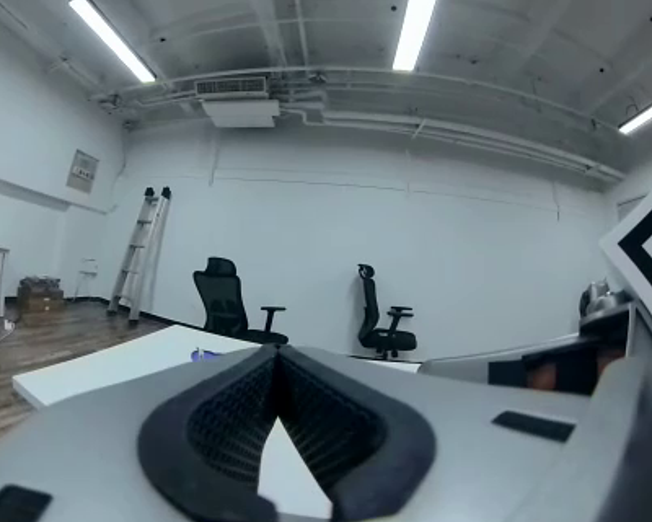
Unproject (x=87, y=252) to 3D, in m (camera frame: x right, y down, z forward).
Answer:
(-3.396, -0.030, 2.525)

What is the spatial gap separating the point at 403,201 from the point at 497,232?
4.313 ft

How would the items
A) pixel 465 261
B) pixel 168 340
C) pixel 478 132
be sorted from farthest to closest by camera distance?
pixel 465 261 → pixel 478 132 → pixel 168 340

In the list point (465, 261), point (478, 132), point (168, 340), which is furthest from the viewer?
point (465, 261)

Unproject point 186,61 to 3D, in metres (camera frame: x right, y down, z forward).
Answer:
(-1.594, -2.432, 2.078)

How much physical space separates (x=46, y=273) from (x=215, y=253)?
2.34m

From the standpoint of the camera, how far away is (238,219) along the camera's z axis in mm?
2850

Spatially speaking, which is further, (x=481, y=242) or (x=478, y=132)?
(x=481, y=242)

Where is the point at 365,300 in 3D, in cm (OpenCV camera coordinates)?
(40.1, 39.9, 250.7)

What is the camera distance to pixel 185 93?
229.0cm

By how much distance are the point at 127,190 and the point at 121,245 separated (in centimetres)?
86.8

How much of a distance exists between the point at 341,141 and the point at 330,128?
0.24 m

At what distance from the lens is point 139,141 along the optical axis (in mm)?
2865

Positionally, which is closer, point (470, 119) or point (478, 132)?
point (478, 132)

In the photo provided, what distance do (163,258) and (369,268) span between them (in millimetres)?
2573

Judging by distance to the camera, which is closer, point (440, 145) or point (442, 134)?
point (442, 134)

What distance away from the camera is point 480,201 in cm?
294.1

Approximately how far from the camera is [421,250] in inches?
113.61

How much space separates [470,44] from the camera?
2.12m

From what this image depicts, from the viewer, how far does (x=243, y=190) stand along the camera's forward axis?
2876mm

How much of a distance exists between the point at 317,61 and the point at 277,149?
47.52 inches

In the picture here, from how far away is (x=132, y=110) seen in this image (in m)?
2.46

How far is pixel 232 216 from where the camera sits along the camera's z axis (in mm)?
2851
